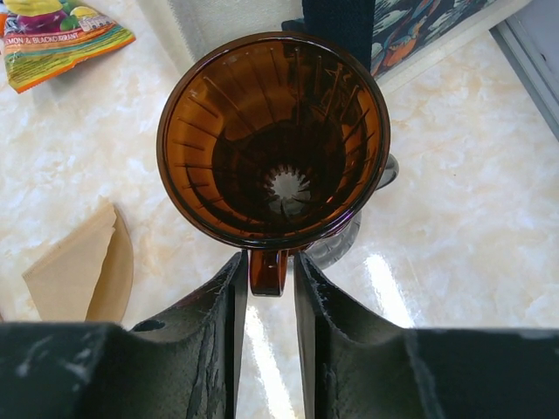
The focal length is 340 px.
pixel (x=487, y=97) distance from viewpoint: 0.325 m
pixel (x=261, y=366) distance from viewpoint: 0.291 m
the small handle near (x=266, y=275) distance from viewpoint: 0.144 m
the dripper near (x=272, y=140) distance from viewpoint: 0.201 m
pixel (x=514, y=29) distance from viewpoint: 0.338 m
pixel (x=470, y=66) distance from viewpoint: 0.334 m
